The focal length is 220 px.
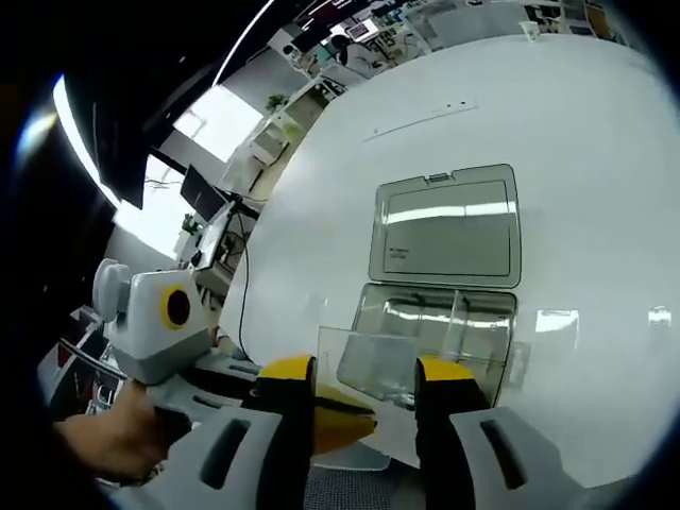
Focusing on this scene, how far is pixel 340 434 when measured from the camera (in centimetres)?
8.6

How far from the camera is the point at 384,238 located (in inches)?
10.40

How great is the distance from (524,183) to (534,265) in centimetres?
11.4

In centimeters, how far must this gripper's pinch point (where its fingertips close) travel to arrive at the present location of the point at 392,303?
14.9

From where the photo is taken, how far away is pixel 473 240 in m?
0.194

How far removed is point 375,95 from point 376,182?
53.3 centimetres

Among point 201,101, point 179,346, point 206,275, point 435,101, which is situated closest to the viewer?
point 179,346

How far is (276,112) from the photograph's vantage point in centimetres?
331.2

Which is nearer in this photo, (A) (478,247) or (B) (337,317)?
(A) (478,247)

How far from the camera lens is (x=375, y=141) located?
1.592 ft

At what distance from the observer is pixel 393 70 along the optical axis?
28.57 inches

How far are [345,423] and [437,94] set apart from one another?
2.091 ft

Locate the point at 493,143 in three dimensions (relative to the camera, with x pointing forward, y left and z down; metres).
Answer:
(0.269, -0.212, -0.179)

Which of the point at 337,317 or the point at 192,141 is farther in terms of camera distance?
the point at 192,141

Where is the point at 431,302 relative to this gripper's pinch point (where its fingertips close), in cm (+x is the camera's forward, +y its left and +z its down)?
(10.8, -7.1, -0.7)

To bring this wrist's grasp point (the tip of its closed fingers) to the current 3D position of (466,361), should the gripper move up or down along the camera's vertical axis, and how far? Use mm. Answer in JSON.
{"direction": "down", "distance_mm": 47}

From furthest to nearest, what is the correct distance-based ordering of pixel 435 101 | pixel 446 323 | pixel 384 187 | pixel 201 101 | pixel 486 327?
pixel 201 101, pixel 435 101, pixel 384 187, pixel 446 323, pixel 486 327

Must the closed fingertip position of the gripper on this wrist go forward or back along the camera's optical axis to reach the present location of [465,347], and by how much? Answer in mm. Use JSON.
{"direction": "forward", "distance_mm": 66}

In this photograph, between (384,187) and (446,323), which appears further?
(384,187)

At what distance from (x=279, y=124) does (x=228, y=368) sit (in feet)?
14.098

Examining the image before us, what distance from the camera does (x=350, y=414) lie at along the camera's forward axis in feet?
0.316

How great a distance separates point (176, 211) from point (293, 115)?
2.634 meters

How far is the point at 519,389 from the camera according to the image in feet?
0.460

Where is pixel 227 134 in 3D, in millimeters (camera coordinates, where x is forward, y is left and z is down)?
(3512, 2678, -2552)

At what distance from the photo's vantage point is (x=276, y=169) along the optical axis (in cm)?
371.9

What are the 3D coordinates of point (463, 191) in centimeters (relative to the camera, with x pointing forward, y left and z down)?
(20.4, -10.8, -6.8)

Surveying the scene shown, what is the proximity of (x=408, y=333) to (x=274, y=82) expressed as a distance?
591.1 cm
